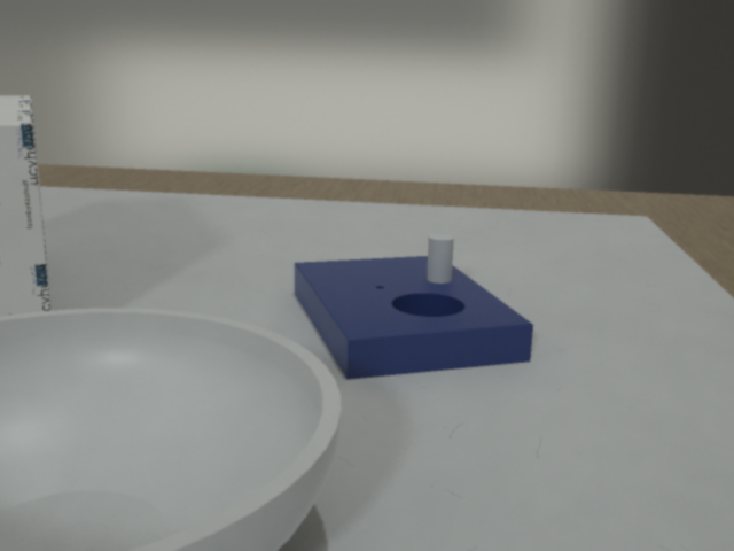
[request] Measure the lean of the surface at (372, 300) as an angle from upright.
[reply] ~90 deg
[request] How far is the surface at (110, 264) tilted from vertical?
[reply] ~90 deg
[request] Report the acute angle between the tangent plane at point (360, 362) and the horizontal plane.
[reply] ~90 deg
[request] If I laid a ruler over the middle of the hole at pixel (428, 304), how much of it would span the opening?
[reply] ~3 cm
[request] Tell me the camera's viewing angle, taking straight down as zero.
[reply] ~73 deg
